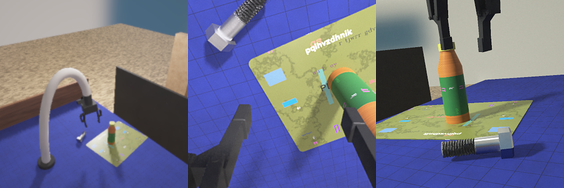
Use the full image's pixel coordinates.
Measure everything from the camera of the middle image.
Q: Nearer to the end effector: the bottle near [373, 113] or the bolt near [235, 21]?
A: the bottle
